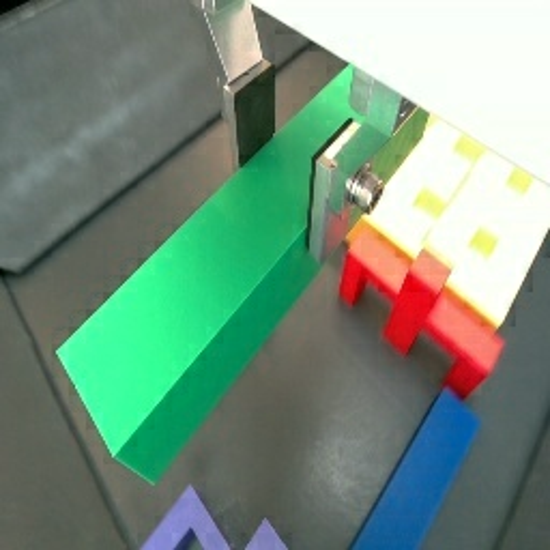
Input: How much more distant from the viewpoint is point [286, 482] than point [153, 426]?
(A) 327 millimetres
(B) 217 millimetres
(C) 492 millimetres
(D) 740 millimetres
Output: (B) 217 millimetres
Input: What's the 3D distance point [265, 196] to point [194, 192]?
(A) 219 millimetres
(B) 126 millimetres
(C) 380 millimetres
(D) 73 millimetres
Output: (C) 380 millimetres
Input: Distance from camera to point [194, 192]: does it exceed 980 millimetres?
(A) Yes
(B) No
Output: (B) No
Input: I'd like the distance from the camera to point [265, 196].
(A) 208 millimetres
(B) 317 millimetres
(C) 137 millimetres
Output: (C) 137 millimetres
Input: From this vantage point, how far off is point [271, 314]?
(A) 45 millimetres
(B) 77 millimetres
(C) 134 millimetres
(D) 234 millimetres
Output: (C) 134 millimetres
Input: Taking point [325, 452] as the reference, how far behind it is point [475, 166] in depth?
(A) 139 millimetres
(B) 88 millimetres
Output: (B) 88 millimetres
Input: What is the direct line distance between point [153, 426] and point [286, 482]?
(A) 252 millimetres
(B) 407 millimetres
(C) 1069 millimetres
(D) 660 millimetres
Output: (A) 252 millimetres
